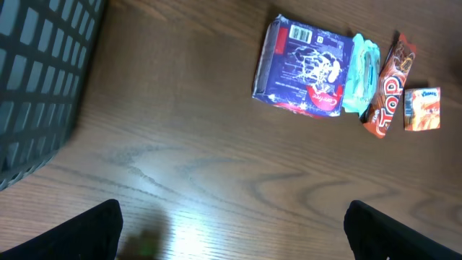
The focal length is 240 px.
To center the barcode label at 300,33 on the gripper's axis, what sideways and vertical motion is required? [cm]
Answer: 10 cm to the right; 5 cm up
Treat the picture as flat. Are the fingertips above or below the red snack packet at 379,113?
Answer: below
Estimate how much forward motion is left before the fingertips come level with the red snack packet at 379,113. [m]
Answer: about 0.31 m
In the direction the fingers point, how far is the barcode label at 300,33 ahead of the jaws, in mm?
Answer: about 284 mm
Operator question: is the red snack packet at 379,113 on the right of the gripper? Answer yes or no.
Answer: yes
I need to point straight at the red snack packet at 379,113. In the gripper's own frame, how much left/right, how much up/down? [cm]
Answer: 26 cm to the right; 8 cm down
